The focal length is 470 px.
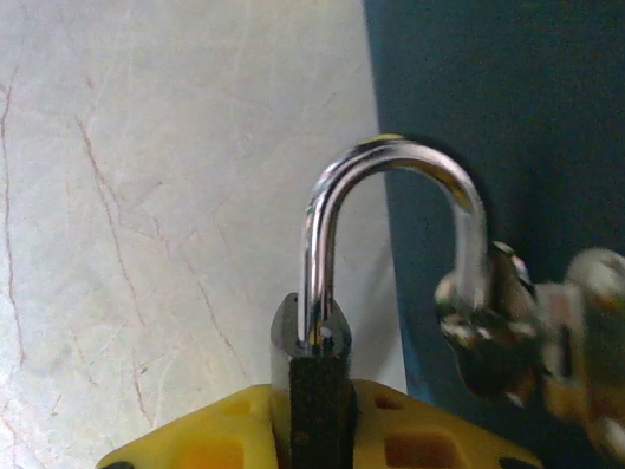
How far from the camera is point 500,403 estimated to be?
0.07 m

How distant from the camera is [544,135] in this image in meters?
0.06

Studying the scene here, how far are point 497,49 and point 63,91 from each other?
0.09 metres

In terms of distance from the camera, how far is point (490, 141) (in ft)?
0.23

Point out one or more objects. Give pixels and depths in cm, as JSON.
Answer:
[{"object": "silvery key", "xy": [519, 349], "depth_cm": 6.1}, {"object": "blue starry-night tin", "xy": [525, 95], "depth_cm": 6.1}, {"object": "padlock", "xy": [310, 325], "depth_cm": 6.6}]

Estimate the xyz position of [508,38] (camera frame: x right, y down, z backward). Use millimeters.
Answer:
(27, -27, -64)

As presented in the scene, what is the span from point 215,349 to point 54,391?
3.6 cm

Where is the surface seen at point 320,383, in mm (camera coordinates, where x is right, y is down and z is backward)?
(1, 20, -63)

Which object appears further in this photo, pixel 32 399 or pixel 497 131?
pixel 32 399

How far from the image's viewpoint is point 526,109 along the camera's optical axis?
0.200 ft

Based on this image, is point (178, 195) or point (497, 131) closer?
point (497, 131)

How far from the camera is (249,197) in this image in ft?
0.36

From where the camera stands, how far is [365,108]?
0.11 meters

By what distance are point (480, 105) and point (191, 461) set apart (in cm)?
7.1

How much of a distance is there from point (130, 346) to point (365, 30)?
9.4cm

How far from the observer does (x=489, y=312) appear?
0.209 ft

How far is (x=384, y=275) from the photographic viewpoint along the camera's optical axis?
115 mm
